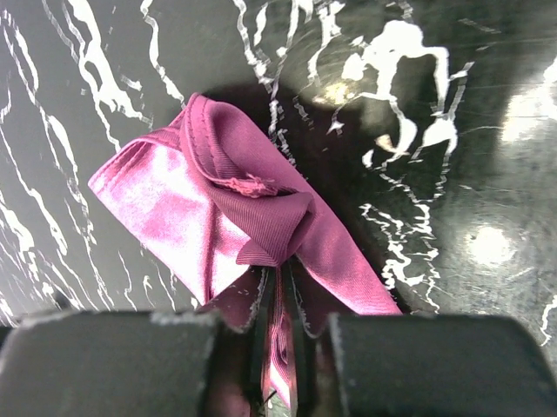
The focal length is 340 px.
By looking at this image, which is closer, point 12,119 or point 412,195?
point 412,195

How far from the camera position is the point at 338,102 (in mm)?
116

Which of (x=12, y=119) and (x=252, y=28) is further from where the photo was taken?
(x=12, y=119)

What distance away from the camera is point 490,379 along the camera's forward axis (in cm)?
3.0

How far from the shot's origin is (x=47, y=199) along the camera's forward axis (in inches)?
9.10

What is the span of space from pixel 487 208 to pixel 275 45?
0.295ft

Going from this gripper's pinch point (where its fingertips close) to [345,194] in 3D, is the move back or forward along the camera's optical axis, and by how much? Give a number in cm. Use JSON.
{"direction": "back", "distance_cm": 1.8}

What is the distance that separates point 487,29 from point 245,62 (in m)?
0.077

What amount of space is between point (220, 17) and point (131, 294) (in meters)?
0.194

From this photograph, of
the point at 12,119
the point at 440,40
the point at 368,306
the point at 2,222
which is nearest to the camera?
the point at 440,40

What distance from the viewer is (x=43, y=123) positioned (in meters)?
0.193

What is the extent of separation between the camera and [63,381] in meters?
0.031

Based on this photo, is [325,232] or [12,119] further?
[12,119]

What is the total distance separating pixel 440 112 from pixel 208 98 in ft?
0.286

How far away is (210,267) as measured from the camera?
0.156 meters

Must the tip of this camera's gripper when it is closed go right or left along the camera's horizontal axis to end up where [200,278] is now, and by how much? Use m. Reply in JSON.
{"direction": "left", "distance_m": 0.036}

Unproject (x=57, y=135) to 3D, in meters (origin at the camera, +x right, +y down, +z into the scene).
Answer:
(-0.129, -0.044, 0.193)

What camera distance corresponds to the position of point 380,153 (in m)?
0.118

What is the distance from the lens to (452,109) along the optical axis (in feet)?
0.336

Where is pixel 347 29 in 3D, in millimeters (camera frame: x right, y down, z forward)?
(20, -57, 105)

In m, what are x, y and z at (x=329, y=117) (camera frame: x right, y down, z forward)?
(0.017, -0.033, 0.120)

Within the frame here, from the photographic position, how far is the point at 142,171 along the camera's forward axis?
148 millimetres

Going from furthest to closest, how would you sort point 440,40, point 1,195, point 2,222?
point 2,222 > point 1,195 > point 440,40

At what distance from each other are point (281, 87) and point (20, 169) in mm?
207

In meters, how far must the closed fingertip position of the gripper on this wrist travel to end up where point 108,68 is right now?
0.115

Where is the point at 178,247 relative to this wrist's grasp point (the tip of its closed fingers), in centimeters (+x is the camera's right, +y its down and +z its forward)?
(-4.5, -0.4, 0.4)
